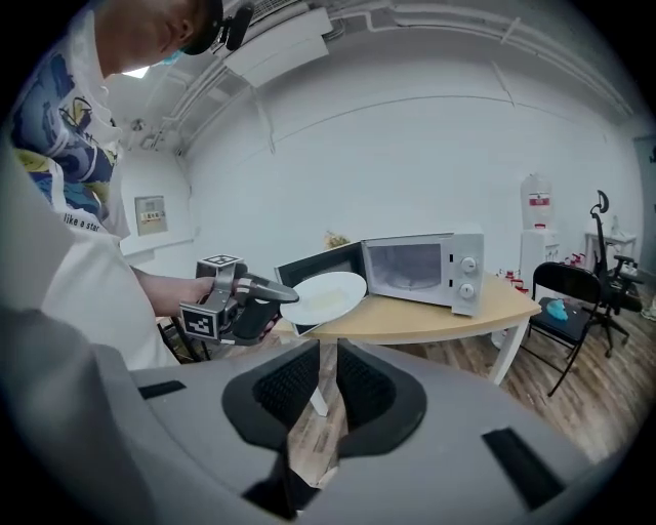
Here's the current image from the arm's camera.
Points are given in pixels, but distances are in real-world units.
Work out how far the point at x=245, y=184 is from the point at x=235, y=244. approx. 753 millimetres
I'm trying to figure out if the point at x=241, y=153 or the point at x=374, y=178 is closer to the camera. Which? the point at x=374, y=178
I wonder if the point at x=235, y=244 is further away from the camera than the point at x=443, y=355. yes
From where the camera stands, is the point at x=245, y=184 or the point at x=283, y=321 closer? the point at x=283, y=321
